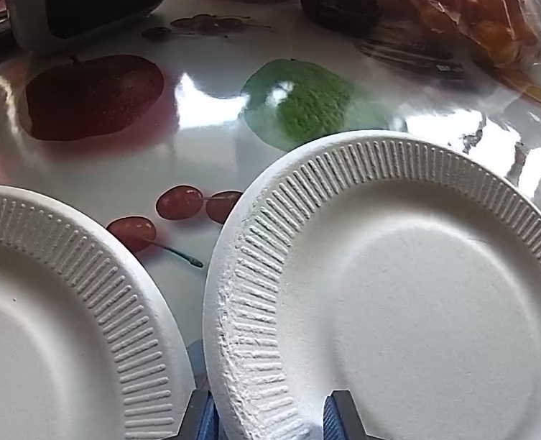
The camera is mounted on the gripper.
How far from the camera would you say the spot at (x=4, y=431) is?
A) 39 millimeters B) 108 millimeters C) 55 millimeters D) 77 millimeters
B)
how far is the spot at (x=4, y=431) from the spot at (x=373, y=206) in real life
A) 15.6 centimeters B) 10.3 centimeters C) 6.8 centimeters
A)
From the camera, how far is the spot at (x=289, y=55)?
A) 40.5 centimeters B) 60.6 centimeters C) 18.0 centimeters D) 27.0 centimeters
D)
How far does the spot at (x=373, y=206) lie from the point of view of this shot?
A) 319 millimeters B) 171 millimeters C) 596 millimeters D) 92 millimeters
B)
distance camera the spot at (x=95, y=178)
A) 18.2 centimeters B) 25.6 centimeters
A)
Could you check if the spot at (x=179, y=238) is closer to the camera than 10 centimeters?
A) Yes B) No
B)
